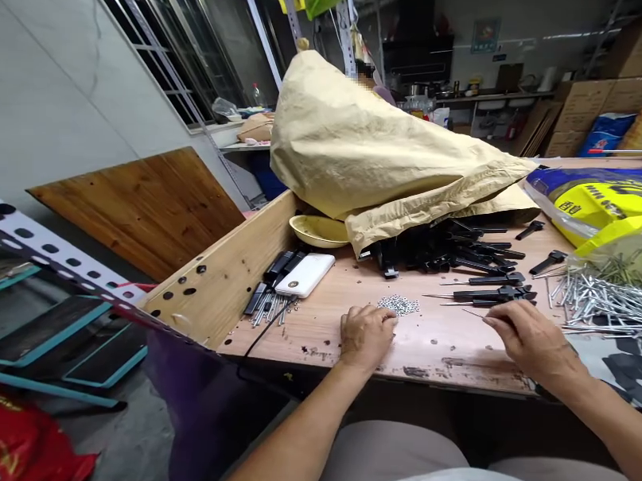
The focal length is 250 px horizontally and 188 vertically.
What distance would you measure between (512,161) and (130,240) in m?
1.30

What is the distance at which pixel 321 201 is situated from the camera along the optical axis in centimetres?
60.7

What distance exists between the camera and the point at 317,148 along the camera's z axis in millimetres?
549

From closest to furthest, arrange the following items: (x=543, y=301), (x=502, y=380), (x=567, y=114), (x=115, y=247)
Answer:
1. (x=502, y=380)
2. (x=543, y=301)
3. (x=115, y=247)
4. (x=567, y=114)

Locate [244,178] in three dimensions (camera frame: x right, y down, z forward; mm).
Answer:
(-575, -655, 2184)

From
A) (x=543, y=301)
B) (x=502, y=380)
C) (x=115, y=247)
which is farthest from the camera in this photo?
(x=115, y=247)

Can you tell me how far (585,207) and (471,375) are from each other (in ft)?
1.65

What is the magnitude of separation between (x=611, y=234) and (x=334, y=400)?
535mm

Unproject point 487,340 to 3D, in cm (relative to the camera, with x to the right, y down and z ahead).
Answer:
(26.0, 21.0, 34.5)

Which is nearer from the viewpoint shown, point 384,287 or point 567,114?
point 384,287

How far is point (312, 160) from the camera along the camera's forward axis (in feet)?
1.83

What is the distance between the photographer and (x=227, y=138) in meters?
1.91

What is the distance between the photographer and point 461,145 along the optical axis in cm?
41.4

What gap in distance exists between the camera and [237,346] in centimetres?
45.9

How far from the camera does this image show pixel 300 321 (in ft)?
1.56

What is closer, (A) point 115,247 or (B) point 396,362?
(B) point 396,362

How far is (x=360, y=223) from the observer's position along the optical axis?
519 millimetres

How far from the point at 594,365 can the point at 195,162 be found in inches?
63.53

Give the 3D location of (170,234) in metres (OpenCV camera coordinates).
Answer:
(-0.631, -0.035, 1.274)

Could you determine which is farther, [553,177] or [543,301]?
[553,177]

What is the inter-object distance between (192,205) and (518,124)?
368.8 cm

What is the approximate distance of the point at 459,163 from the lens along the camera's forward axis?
39.7cm

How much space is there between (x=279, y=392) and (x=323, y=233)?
0.53 m
